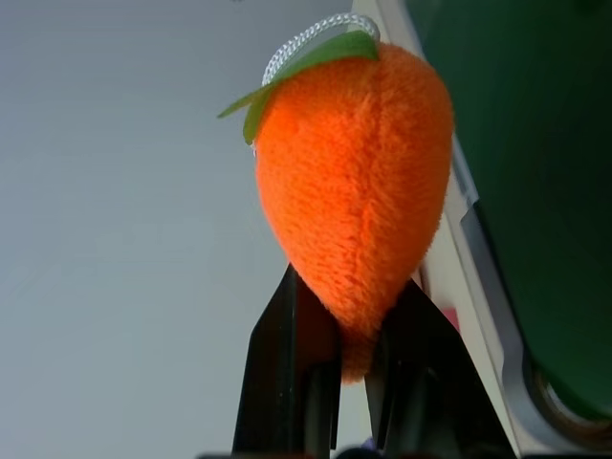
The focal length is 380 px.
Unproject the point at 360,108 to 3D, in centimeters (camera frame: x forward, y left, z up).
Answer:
(6.0, -0.9, 2.0)

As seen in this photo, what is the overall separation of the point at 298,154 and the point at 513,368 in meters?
0.122

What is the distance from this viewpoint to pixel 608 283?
10.3 cm

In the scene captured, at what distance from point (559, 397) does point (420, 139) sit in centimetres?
11.5

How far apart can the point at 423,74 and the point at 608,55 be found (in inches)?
3.03

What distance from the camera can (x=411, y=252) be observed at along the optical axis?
0.210 ft

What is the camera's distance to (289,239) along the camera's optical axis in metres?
0.066

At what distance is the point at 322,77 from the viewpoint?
0.212ft

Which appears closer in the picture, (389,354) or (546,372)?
(389,354)

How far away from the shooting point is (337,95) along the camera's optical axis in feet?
0.204

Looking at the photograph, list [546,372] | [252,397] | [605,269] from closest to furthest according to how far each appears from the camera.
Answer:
[252,397] → [605,269] → [546,372]

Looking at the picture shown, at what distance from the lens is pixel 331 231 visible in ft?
0.201

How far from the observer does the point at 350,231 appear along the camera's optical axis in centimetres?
6.0

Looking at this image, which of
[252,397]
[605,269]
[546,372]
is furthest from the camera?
[546,372]

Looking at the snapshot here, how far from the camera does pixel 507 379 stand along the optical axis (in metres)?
0.137

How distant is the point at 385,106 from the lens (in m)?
0.060

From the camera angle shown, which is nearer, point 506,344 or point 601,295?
point 601,295

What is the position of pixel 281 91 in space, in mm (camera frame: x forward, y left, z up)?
(68, 4, 26)

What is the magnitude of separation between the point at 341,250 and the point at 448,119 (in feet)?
0.100

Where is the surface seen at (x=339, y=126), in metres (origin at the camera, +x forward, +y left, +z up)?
(0.060, -0.005, 0.017)

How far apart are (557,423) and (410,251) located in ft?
0.354

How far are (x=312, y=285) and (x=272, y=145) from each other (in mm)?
26

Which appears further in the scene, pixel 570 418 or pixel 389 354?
pixel 570 418
